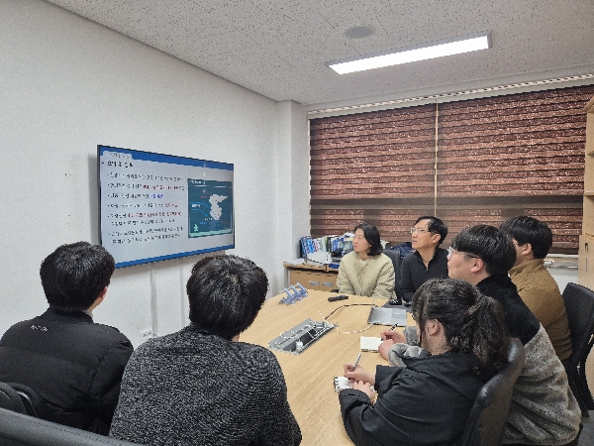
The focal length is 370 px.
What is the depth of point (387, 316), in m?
2.211
